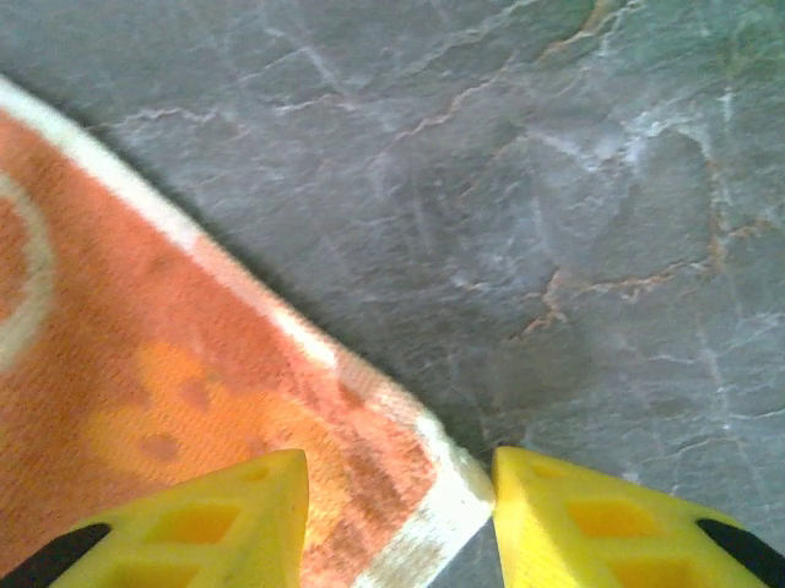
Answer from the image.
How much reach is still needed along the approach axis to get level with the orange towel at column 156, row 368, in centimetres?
Looking down the gripper's axis, the fingertips are behind the orange towel at column 156, row 368 by 2 centimetres.
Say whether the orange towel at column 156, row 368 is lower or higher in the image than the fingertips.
In the image, the orange towel at column 156, row 368 appears higher than the fingertips.
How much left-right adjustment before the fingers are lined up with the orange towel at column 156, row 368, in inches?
The left-right offset of the orange towel at column 156, row 368 with respect to the end effector is 2 inches left.
